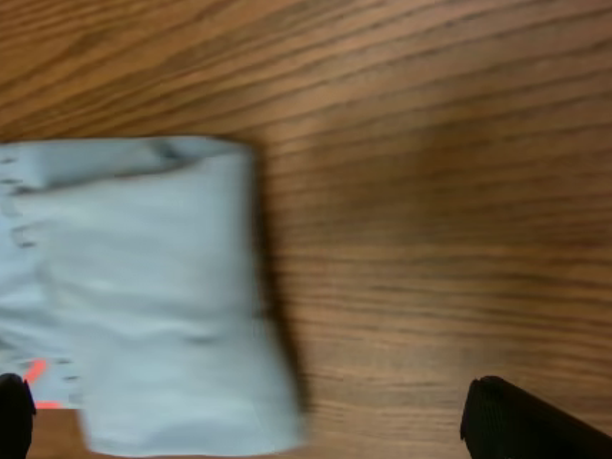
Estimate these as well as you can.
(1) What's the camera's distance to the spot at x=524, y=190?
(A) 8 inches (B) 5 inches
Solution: A
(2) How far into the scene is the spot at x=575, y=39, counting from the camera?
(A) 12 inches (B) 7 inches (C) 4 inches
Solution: B
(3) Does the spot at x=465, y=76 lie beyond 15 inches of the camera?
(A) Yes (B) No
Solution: B
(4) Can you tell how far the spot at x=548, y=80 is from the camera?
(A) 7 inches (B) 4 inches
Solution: A
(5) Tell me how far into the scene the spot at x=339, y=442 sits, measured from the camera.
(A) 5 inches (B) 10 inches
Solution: B
